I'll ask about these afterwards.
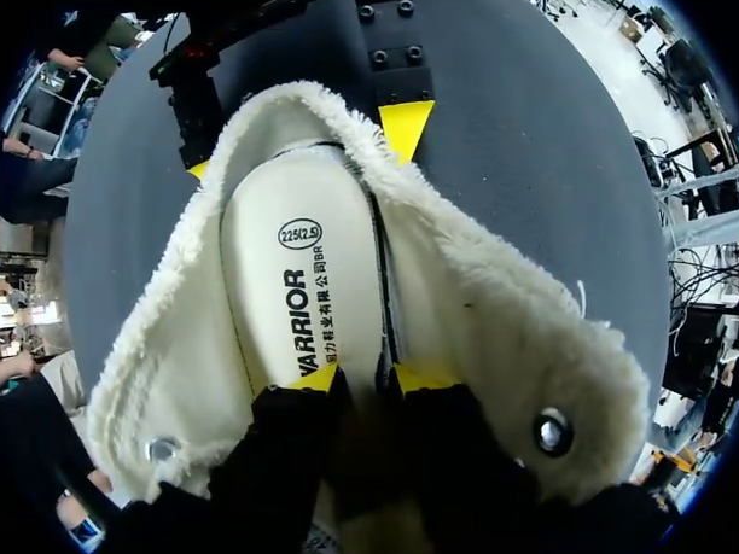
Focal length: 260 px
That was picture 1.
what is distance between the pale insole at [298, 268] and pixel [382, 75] 8.6 cm
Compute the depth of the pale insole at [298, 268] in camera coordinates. 9.9 cm
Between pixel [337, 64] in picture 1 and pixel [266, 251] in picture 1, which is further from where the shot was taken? Pixel [337, 64] in picture 1
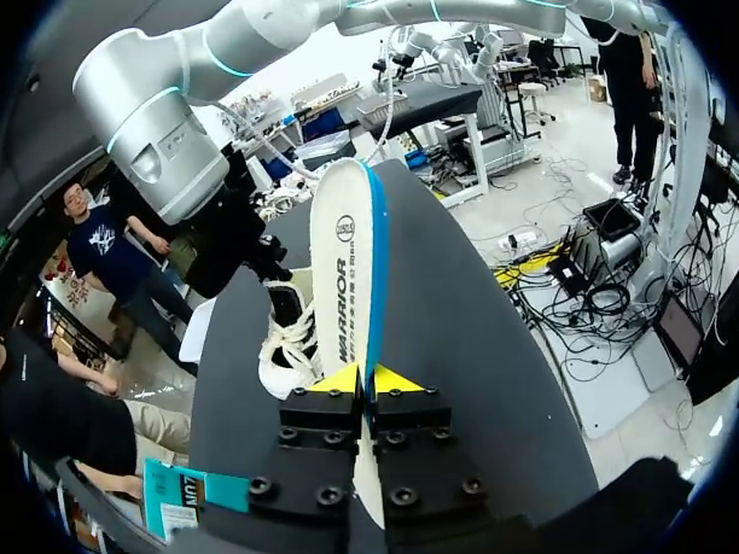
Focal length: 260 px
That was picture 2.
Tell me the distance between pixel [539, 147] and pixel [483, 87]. 78.9 cm
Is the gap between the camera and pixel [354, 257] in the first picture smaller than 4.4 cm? No
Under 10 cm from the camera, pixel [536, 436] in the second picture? No
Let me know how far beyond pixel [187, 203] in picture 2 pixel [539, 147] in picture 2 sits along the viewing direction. 147.8 cm
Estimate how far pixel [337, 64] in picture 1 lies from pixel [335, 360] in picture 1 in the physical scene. 17.0 cm
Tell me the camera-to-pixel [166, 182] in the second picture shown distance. 17.7 cm
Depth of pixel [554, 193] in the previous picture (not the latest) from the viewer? 10.9 cm
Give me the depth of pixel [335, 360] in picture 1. 10.1 cm
